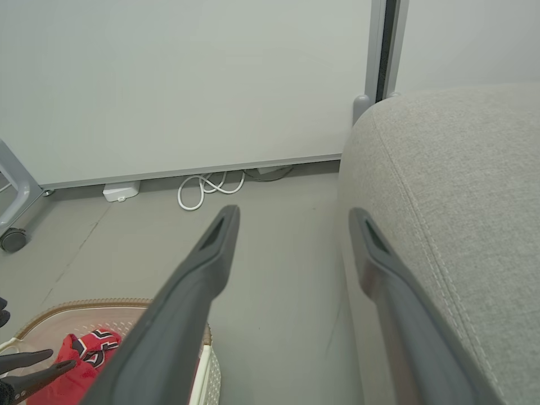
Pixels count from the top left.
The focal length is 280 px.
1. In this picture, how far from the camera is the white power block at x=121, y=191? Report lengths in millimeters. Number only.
846
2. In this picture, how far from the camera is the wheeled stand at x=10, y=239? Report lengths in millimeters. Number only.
736
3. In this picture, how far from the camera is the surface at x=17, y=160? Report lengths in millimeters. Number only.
777
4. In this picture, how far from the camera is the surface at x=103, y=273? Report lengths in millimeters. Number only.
654
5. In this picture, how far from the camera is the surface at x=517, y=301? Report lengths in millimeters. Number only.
142
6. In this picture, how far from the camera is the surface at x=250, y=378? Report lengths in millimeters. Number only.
448
